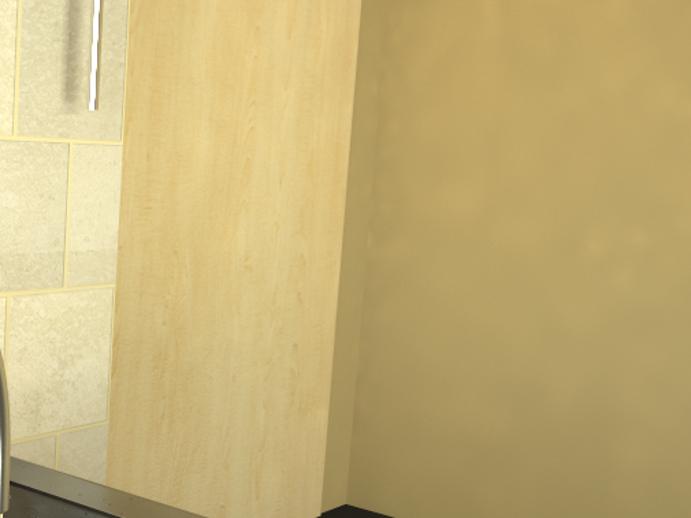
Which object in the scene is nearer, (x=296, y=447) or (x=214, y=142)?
(x=214, y=142)

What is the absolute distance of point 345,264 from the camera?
4066 millimetres

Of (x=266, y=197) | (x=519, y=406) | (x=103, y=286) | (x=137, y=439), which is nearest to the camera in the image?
(x=103, y=286)

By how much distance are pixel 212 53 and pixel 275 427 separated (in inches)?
47.3

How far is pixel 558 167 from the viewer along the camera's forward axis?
3796 mm

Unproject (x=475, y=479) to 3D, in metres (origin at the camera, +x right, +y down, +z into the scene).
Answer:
(0.42, 0.72, 3.99)

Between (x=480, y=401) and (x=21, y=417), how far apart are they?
1891 millimetres

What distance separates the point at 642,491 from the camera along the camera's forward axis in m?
3.69

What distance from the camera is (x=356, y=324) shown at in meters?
4.17

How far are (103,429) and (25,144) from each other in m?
0.68

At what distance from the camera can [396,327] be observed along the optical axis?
162 inches

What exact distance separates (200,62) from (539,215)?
1.20 m

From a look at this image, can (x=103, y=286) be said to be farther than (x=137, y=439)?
No

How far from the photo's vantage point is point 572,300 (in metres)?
3.79

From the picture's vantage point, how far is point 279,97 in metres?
3.62

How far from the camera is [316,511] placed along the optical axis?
161 inches

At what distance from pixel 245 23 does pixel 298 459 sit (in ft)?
4.66

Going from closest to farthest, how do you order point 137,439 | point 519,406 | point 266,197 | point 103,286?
point 103,286, point 137,439, point 266,197, point 519,406

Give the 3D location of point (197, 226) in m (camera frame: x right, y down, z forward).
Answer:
(-0.41, -0.09, 3.37)

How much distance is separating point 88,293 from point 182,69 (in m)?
0.90

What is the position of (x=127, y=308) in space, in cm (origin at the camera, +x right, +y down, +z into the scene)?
(-57, 13, 316)

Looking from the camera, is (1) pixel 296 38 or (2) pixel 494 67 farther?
(2) pixel 494 67

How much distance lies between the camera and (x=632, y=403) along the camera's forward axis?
3.70m
